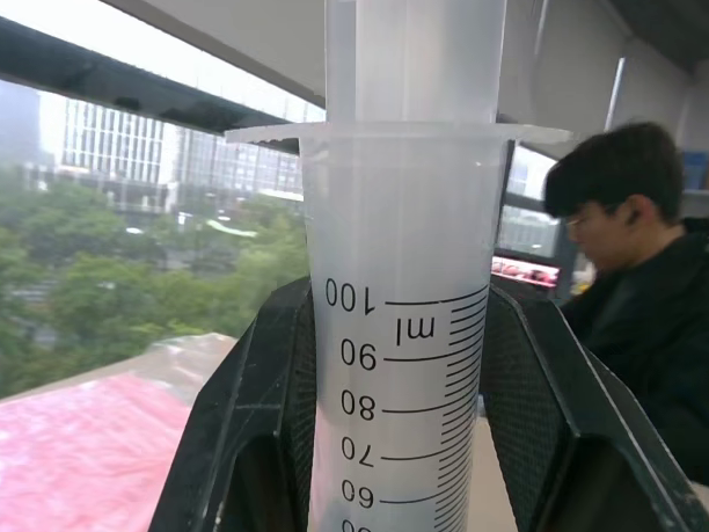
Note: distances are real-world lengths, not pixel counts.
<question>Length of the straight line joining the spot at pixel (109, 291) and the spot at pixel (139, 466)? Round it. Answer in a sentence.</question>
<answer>The vector from the spot at pixel (109, 291) to the spot at pixel (139, 466) has a length of 61 centimetres.</answer>
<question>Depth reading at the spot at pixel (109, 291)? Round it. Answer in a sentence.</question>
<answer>The distance between the lens and the spot at pixel (109, 291) is 86 centimetres.</answer>
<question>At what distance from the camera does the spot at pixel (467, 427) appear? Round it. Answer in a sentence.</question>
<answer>The distance between the lens and the spot at pixel (467, 427) is 9 centimetres.</answer>
